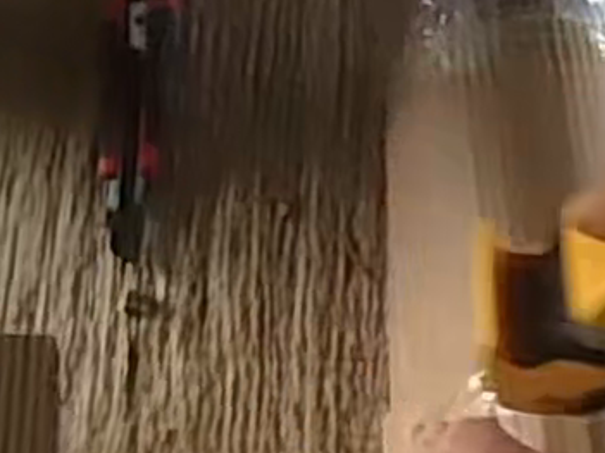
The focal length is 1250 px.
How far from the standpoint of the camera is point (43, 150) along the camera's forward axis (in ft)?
2.313

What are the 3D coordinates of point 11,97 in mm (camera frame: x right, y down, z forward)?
(-165, -73, 725)

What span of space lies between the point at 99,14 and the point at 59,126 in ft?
0.243

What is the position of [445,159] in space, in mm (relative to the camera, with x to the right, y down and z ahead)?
(67, -32, 587)

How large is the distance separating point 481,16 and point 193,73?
20.3 centimetres

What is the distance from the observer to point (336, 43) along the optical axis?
0.731m

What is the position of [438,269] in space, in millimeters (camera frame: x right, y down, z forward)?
(63, 20, 578)

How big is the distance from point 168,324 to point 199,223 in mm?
60

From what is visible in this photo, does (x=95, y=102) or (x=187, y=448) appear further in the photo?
(x=95, y=102)

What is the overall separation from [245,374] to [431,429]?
149 millimetres

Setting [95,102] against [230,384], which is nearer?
[230,384]

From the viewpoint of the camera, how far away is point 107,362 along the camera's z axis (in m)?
0.653

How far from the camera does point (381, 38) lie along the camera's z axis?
2.396ft

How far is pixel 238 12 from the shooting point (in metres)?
0.735

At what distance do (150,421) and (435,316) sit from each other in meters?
0.163

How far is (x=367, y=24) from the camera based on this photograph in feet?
2.403

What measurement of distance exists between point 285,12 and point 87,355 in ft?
0.761

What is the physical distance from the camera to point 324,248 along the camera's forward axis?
67.5 cm

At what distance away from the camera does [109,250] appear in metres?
0.679

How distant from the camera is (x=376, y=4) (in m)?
0.737
